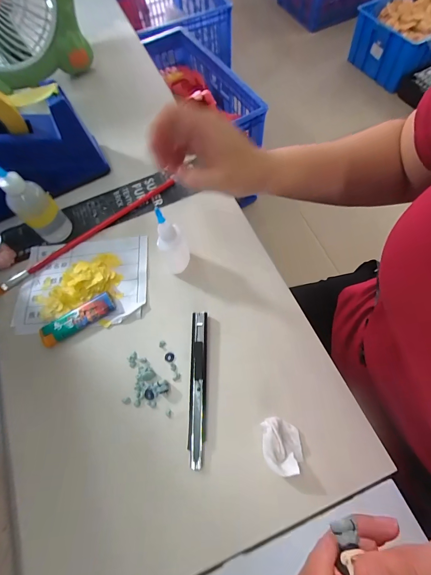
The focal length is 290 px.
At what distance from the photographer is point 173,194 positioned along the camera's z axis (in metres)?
0.379

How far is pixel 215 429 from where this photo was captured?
0.255 m

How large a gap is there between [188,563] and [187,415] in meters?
0.101

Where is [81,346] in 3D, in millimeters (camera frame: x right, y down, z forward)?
(-137, 60, 302)

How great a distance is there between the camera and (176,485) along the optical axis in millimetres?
244

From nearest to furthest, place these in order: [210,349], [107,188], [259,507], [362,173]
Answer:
[259,507] < [210,349] < [362,173] < [107,188]

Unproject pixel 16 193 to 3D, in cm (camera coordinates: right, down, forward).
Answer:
(-20.0, -9.4, 29.6)

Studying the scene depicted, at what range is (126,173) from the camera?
0.407m

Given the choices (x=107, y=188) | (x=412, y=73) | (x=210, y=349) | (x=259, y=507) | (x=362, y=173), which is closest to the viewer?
(x=259, y=507)

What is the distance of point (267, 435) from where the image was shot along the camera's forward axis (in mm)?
242

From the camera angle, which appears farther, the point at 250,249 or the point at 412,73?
the point at 412,73

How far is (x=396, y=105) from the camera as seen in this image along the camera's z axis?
4.994 ft

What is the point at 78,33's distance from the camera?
458 millimetres

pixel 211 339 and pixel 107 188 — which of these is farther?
pixel 107 188

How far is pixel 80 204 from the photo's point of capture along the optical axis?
37.9 cm

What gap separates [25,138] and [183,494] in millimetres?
389

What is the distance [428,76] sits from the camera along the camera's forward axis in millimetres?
1450

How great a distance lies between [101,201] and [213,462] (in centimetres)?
32.4

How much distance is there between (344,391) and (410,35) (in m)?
2.035

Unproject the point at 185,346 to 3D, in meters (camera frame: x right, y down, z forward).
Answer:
(-0.030, 0.059, 0.293)

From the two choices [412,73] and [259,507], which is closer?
[259,507]

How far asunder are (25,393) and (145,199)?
24.8 centimetres

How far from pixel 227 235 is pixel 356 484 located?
0.256m
